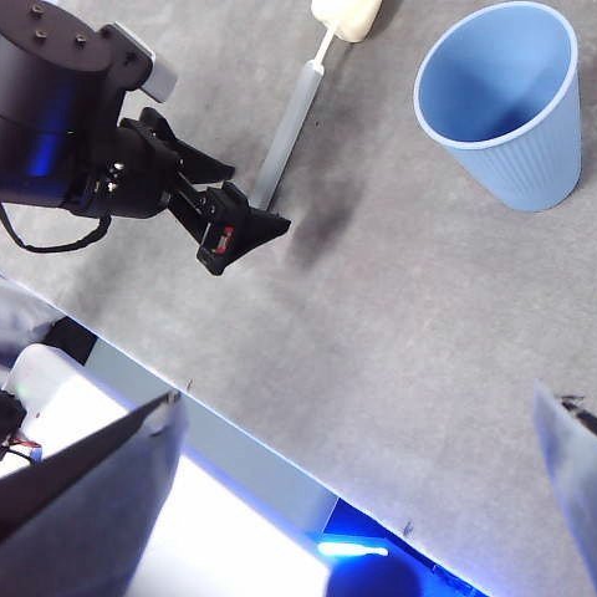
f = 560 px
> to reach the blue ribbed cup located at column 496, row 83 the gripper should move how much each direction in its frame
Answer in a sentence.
Seen from the gripper's frame, the fingertips reach the blue ribbed cup located at column 496, row 83 by moving 7.9 cm to the right, 7.0 cm up and 24.0 cm forward.
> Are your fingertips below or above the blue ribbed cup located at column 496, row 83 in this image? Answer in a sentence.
In the image, the fingertips are below the blue ribbed cup located at column 496, row 83.
